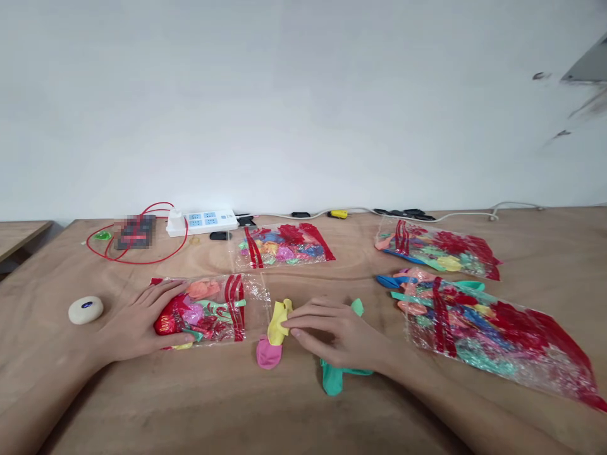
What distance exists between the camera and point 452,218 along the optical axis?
2.654ft

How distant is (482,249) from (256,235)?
521 mm

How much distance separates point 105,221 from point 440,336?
33.14 inches

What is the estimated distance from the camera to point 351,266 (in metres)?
0.513

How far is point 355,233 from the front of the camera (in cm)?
63.1

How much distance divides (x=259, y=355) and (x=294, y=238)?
0.977ft

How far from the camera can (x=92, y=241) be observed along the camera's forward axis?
15.94 inches

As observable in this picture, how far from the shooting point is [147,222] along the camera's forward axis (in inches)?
20.13

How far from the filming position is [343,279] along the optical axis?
1.565 ft

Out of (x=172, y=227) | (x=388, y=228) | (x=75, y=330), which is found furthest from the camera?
(x=388, y=228)

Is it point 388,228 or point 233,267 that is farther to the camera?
point 388,228

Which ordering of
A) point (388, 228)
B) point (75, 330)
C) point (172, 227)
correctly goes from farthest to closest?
point (388, 228), point (172, 227), point (75, 330)

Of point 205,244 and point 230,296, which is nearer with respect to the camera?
point 230,296

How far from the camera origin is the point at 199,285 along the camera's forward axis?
0.348m

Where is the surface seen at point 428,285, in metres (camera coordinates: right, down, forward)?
(0.228, 0.148, 0.468)

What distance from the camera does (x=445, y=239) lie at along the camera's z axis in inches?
23.74

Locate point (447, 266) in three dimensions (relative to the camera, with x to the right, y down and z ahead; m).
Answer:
(0.305, 0.118, 0.555)

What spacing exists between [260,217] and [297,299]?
0.328m

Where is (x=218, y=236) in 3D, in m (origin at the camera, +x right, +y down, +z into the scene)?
(-0.225, 0.031, 0.497)

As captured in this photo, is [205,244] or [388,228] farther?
[388,228]

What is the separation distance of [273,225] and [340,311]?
299 mm

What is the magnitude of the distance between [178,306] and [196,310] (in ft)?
0.112

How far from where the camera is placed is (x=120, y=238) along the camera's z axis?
17.09 inches
